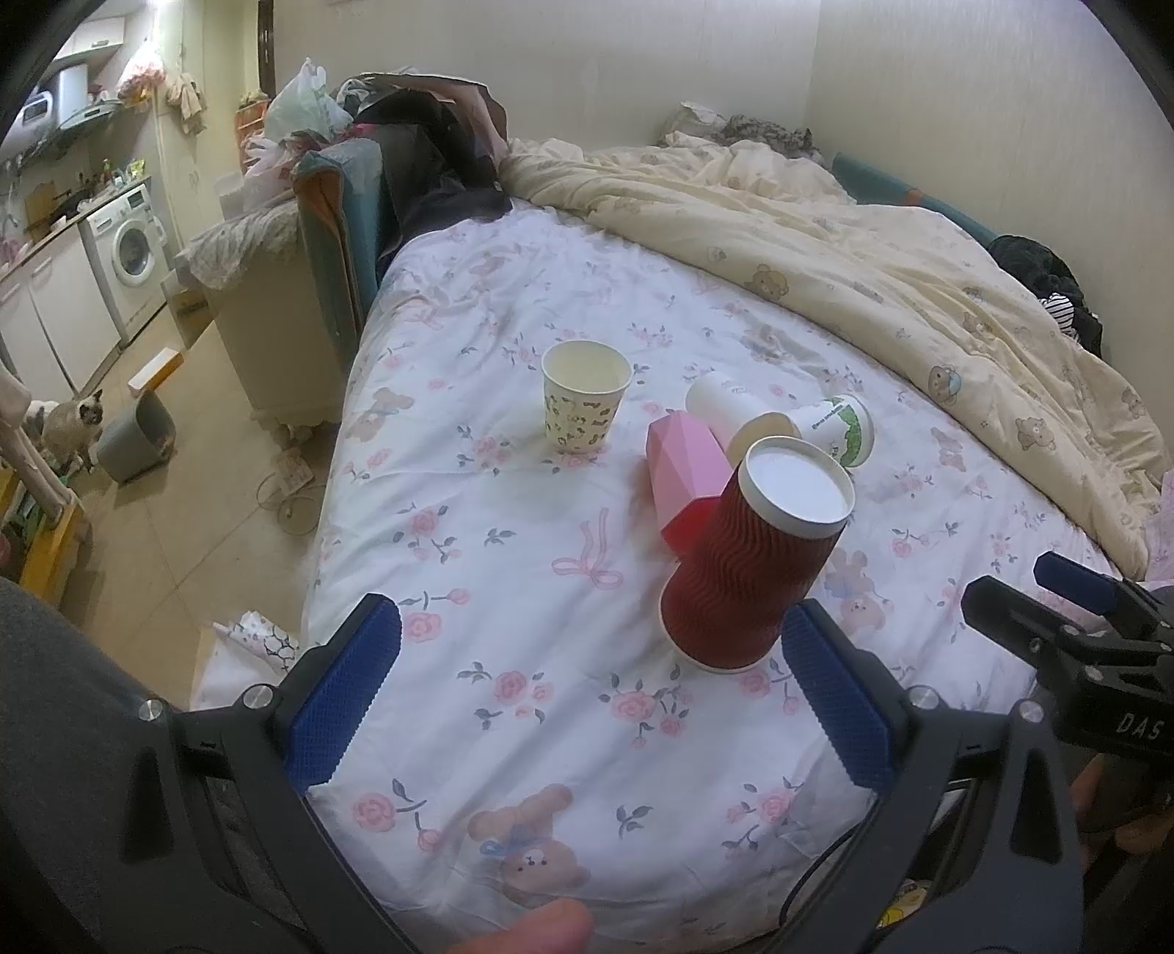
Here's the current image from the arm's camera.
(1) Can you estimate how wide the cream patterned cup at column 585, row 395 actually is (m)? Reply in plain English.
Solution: The cream patterned cup at column 585, row 395 is roughly 0.060 m across.
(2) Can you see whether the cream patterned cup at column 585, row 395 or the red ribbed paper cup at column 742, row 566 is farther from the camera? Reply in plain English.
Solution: Looking at the cream patterned cup at column 585, row 395 and the red ribbed paper cup at column 742, row 566, the one further back is the cream patterned cup.
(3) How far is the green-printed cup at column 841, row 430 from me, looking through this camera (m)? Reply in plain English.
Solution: The camera depth at the green-printed cup at column 841, row 430 is 0.342 m.
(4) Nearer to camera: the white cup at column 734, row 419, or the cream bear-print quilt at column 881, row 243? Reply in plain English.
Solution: Of the white cup at column 734, row 419 and the cream bear-print quilt at column 881, row 243, the one in front from the camera's view is the white cup.
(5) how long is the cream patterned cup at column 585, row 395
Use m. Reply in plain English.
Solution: The true length of the cream patterned cup at column 585, row 395, not its pixel size, is 0.091 m.
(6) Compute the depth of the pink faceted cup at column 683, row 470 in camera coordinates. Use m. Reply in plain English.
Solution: From the viewpoint of this photo, the pink faceted cup at column 683, row 470 is 0.298 m away.
